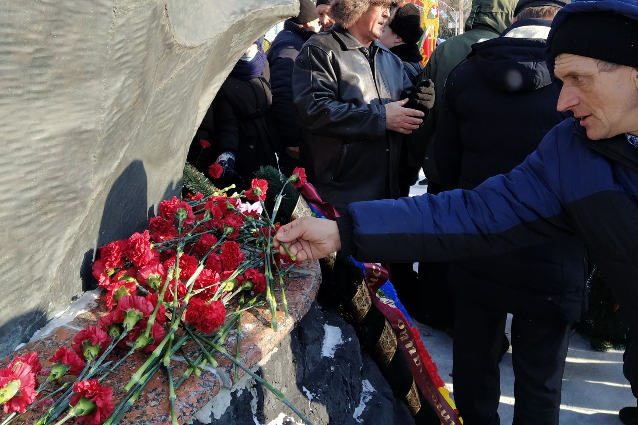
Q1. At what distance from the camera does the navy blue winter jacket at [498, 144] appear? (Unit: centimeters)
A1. 215.5 centimeters.

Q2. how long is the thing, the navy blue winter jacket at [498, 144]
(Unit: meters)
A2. 0.760 meters.

